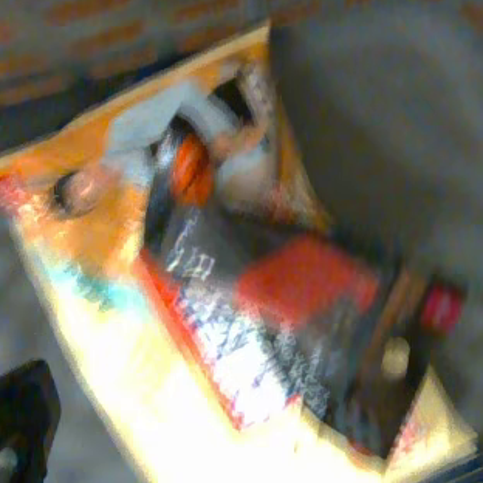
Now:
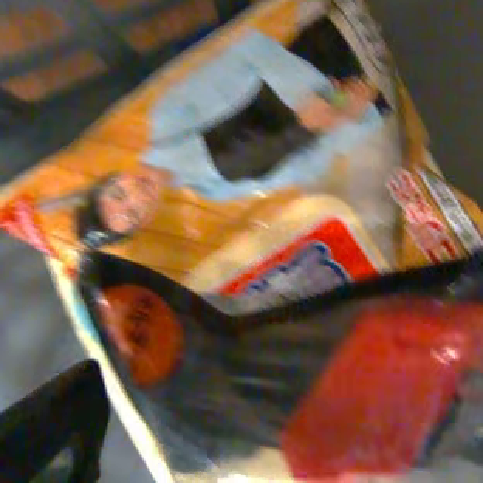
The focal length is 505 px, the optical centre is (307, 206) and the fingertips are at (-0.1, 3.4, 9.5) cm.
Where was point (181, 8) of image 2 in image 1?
[132, 55]
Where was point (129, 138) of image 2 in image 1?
[91, 144]
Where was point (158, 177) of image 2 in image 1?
[111, 175]
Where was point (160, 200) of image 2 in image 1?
[110, 191]
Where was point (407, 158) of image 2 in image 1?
[278, 182]
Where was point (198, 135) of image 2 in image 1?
[142, 149]
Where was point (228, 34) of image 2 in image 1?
[166, 80]
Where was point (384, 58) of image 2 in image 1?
[270, 112]
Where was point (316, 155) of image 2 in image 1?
[218, 174]
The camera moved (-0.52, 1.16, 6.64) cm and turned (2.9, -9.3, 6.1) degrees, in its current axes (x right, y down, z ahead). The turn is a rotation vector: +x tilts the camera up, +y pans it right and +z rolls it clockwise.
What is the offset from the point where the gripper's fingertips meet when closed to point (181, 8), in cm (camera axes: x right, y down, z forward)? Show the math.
In image 1: (132, 55)
Lens distortion: small
With the camera's turn undone = (132, 55) rotated by (-2.9, 9.3, -6.1) degrees = (208, 102)
Disparity in y = 102 - 8 = 94 px
Pixels from centre = 102 - 206 = -104 px
Depth = (focal length × move down - pixels from centre × move ahead) / disparity = (505 × 1.16 - (-104) × 6.64) / 94 = (585.8 - (-690.56)) / 94 = 1276.36 / 94 = 13.6 cm
Right of the camera = (x - centre x) × depth / focal length = (181 - 307) × 13.6 / 505 = -3.4 cm
Down from the camera = (y - centre y) × depth / focal length = (8 - 206) × 13.6 / 505 = -5.3 cm
From the fingertips = (right, down, depth) - fingertips = (-3.4, -5.3, 13.6) - (-0.1, 3.4, 9.5) = (-3.3, -8.7, 4.1) cm
If I closed now, would that point be between the fingertips? no
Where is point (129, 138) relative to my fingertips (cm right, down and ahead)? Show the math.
In image 1: (91, 144)
Lens distortion: small
With the camera's turn undone = (91, 144) rotated by (-2.9, 9.3, -6.1) degrees = (179, 190)
Disparity in y = 190 - 138 = 52 px
Pixels from centre = 190 - 206 = -16 px
Depth = (focal length × move down - pixels from centre × move ahead) / disparity = (505 × 1.16 - (-16) × 6.64) / 52 = (585.8 - (-106.24)) / 52 = 692.04 / 52 = 13.3 cm
Right of the camera = (x - centre x) × depth / focal length = (129 - 307) × 13.3 / 505 = -4.7 cm
Down from the camera = (y - centre y) × depth / focal length = (138 - 206) × 13.3 / 505 = -1.8 cm
From the fingertips = (right, down, depth) - fingertips = (-4.7, -1.8, 13.3) - (-0.1, 3.4, 9.5) = (-4.6, -5.2, 3.8) cm
If I closed now, would that point be between the fingertips? no
